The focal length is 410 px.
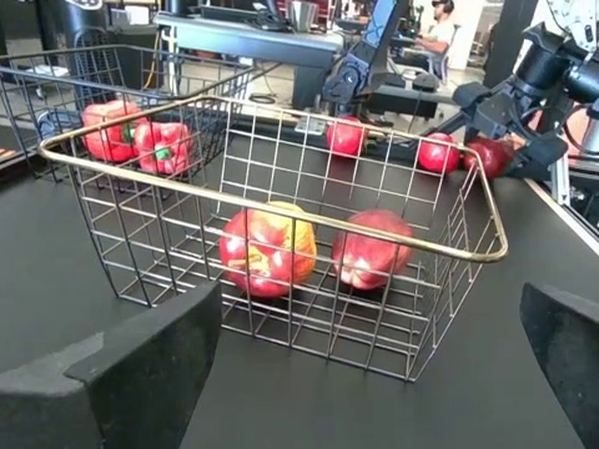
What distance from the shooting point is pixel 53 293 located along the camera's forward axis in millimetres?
337

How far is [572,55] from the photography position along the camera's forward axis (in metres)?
0.50

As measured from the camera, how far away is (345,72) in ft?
2.20

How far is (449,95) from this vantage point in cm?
106.9

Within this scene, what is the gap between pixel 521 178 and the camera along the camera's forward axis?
0.69 meters

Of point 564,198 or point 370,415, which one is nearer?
point 370,415

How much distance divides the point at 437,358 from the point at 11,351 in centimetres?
29.8

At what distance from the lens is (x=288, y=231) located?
0.32 m

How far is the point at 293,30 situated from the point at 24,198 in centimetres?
88.4

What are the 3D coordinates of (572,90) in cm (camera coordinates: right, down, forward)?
(36.8, -18.2, 51.1)

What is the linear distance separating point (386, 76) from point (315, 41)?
39.2cm

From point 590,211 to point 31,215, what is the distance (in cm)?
83.2

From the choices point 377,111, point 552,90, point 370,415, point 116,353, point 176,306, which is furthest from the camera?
point 377,111

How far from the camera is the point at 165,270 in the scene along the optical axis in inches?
14.71

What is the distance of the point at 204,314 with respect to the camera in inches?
3.75

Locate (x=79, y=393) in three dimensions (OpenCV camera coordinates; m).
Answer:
(-0.030, 0.023, 0.058)

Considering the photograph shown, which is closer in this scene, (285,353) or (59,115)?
(285,353)
